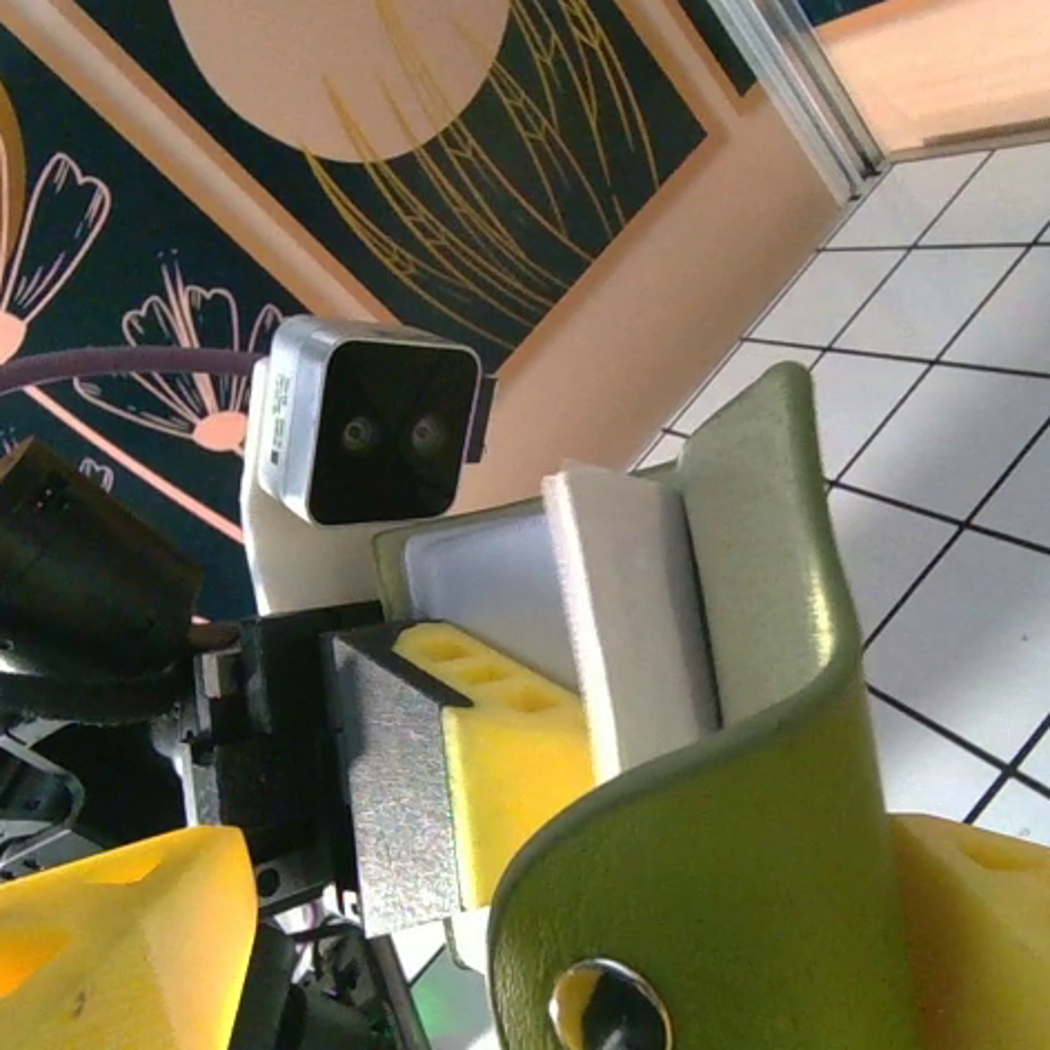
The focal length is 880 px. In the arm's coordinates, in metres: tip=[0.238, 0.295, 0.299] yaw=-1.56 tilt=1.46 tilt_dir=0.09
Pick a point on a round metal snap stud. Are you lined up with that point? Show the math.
Round metal snap stud: pixel (606, 1017)
Going straight down, the gripper lands: below the image
Gap right in the image ≈ 0.010 m
Gap up in the image ≈ -0.022 m (measured parallel to the ground, though from here the point appears above the landing spot)
Image right, in the arm's axes = (cos(yaw), sin(yaw)) = (cos(-1.56), sin(-1.56)) = (0.011, -1.000)
Image up, in the arm's axes = (-sin(yaw), cos(yaw)) = (1.000, 0.011)
Move = gap right × image right + gap up × image up = 0.010 × (0.011, -1.000) + (-0.022) × (1.000, 0.011) = (-0.022, -0.010) m
New position = tip + move = (0.238, 0.295) + (-0.022, -0.010) = (0.216, 0.285) m
Length of the move = √((-0.022)² + (-0.010)²) = 0.024 m
Lined up (within 0.02 m)? 0.024 ≥ 0.02, so no
